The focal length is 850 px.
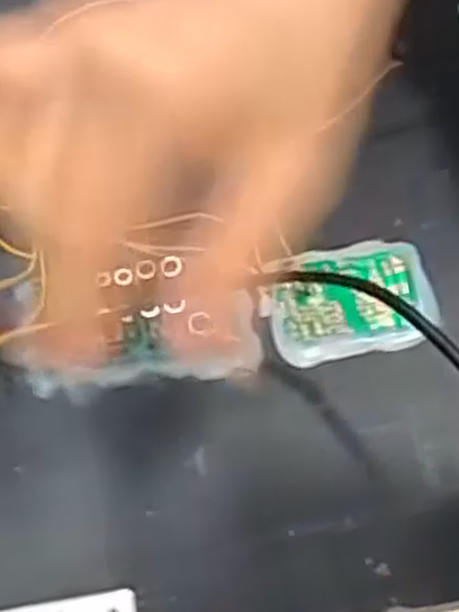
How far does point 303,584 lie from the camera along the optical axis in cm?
30.1

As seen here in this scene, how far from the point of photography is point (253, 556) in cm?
30.6

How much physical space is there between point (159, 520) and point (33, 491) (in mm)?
49

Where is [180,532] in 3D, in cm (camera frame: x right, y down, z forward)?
(-1.8, 8.4, 31.1)

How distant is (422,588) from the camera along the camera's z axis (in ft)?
0.97

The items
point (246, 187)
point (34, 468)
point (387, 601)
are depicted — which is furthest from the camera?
point (34, 468)

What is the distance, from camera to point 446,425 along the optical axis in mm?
325

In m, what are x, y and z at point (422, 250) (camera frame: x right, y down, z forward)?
(0.083, -0.024, 0.360)

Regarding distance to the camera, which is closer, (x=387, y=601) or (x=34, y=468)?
(x=387, y=601)

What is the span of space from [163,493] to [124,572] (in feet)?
0.10

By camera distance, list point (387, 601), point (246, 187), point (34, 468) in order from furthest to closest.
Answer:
point (34, 468) > point (387, 601) > point (246, 187)

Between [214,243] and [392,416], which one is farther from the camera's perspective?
[392,416]

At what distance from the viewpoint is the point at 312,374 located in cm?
33.7

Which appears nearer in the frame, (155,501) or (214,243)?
(214,243)

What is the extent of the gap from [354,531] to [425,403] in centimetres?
5.9

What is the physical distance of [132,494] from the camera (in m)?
0.32

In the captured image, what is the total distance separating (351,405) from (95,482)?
10.3 centimetres

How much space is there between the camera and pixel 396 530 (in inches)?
12.08

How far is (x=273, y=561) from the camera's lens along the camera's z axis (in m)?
0.30

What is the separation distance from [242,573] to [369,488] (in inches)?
2.24

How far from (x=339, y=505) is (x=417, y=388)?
5.8cm

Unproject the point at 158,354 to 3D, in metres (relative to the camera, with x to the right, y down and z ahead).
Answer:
(-0.018, 0.013, 0.221)

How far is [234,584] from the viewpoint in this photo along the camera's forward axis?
302mm
